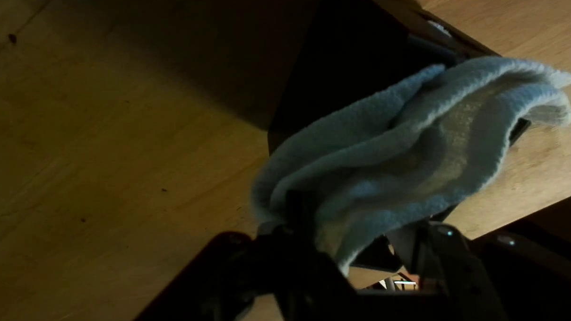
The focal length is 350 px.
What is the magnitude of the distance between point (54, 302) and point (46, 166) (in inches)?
8.74

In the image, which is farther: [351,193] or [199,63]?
[199,63]

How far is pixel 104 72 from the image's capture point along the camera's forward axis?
259mm

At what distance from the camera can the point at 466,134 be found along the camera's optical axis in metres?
0.122

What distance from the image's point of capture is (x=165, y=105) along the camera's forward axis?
0.280m

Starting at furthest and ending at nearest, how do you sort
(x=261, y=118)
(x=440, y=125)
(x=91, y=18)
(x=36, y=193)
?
(x=36, y=193) > (x=261, y=118) > (x=91, y=18) > (x=440, y=125)

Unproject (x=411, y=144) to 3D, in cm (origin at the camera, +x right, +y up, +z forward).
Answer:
(4.6, 0.6, 12.7)

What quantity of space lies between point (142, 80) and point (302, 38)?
0.412ft

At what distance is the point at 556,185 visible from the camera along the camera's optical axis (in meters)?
0.385

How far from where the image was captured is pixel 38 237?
35.5cm

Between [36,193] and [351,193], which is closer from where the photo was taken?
[351,193]

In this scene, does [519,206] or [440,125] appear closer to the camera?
[440,125]

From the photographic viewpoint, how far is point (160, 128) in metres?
0.292

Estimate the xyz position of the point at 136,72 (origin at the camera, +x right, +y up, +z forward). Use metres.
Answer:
(-0.112, 0.066, 0.261)

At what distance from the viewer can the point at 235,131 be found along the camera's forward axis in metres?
0.301

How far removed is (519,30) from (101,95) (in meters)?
0.329

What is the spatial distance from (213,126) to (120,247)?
7.42 inches

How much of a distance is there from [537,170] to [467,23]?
0.201m

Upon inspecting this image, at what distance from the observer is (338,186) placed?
0.458ft

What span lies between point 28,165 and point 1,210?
0.070 meters

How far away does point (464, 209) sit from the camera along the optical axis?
393 millimetres

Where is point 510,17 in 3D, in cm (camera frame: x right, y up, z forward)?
(17.1, 10.8, 26.6)

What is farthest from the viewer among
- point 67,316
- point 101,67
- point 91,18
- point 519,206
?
point 67,316
